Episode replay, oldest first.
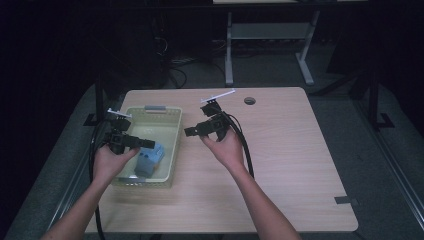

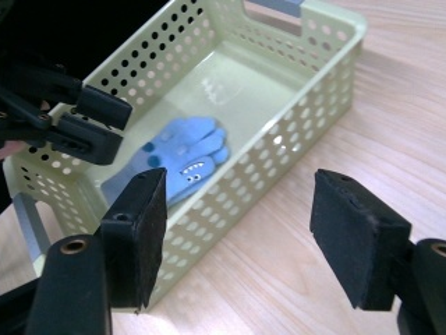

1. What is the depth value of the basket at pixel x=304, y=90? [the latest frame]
The basket at pixel x=304, y=90 sits about 0.205 m away.
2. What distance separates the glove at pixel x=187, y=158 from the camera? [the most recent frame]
0.294 m.
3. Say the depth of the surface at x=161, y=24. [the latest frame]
Its depth is about 0.328 m.
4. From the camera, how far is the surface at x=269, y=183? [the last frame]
The depth is 0.263 m.
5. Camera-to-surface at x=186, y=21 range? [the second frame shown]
I'd say 0.345 m.
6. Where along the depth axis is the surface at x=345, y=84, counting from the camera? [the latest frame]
Somewhere near 0.248 m.
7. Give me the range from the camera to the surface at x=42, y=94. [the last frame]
I'd say 0.220 m.
